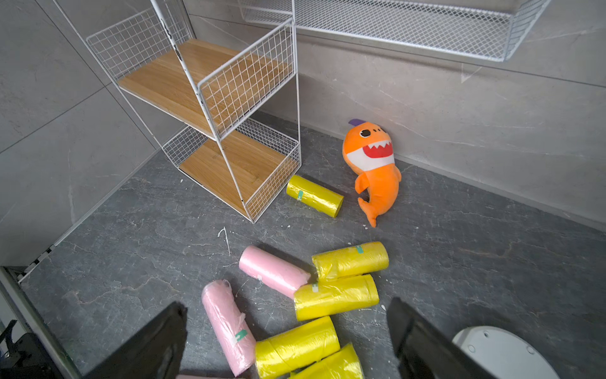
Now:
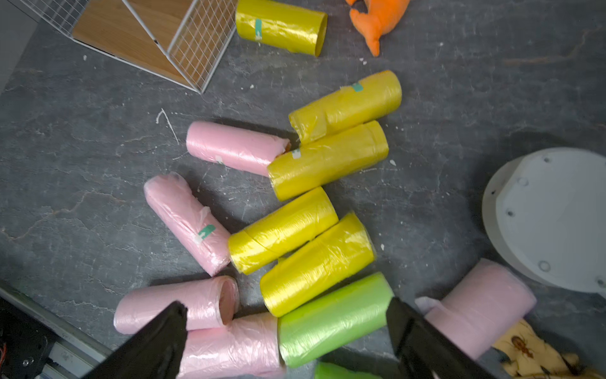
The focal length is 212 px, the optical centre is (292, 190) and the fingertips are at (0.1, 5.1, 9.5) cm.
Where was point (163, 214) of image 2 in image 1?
[212, 313]
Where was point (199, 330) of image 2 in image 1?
out of view
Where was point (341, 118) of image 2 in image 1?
[347, 268]
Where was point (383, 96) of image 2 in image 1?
[376, 259]
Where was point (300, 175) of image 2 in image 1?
[316, 305]
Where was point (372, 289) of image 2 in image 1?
out of view
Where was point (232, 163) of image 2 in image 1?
[268, 282]
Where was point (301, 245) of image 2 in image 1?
[310, 364]
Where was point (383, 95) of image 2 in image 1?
[376, 259]
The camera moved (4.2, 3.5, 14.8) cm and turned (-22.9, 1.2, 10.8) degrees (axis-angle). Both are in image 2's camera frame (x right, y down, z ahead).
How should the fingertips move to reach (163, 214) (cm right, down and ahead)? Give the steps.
Same point in image 1: (212, 313)
Lens distortion: small
With the camera's turn undone = (212, 313) rotated by (22.9, -1.2, -10.8) degrees = (232, 229)
Parallax in x = 232 - 163 = 69 px
Pixels from centre = 232 - 292 = -60 px
Depth = (focal length * move right - pixels from centre * move ahead) / parallax = (212 * 4.2 - (-60) * 14.8) / 69 = (890.4 - (-888)) / 69 = 1778.4 / 69 = 25.8 cm
Right of the camera ≈ -15.7 cm
Down from the camera ≈ 2.7 cm
Offset = (right, down, depth) - fingertips = (-15.7, 2.7, 25.8) - (0.1, 5.1, 9.5) = (-15.8, -2.4, 16.3) cm
Between the fingers? no
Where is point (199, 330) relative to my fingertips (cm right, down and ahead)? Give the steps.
Same point in image 1: out of view, so can't triangulate
Depth by eye ≈ 25.2 cm
Right of the camera ≈ -10.9 cm
Down from the camera ≈ 15.6 cm
Offset = (right, down, depth) - fingertips = (-10.9, 15.6, 25.2) - (0.1, 5.1, 9.5) = (-11.0, 10.5, 15.7) cm
Between the fingers? no
